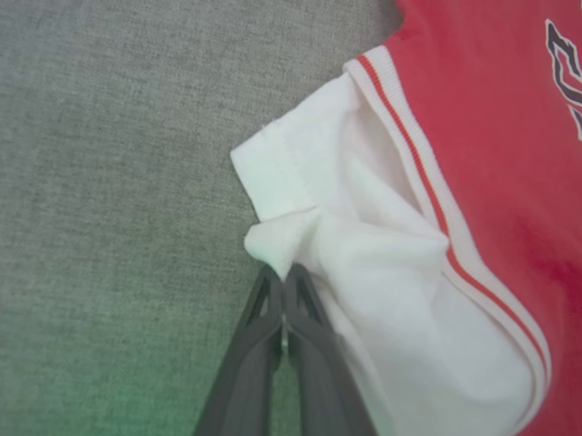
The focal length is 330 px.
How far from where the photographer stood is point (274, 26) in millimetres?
113

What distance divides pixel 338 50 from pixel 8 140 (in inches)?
4.17

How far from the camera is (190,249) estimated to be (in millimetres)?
94

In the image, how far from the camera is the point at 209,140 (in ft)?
0.329

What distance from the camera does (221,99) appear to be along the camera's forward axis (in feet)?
0.340

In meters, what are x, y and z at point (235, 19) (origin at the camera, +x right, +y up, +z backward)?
(-0.019, 0.067, -0.110)

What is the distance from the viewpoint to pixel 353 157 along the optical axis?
4.17 inches

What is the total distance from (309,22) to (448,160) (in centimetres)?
6.8

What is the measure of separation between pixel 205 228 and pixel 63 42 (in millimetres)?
72

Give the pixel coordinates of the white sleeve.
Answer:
[384, 254]

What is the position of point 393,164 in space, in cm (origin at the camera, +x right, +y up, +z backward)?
(3.3, 1.8, -10.8)

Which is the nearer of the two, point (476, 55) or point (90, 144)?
point (90, 144)

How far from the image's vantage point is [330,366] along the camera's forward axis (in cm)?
6.5

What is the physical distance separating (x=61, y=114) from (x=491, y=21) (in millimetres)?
164

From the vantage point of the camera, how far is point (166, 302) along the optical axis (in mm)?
91

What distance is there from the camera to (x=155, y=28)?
10.5 cm
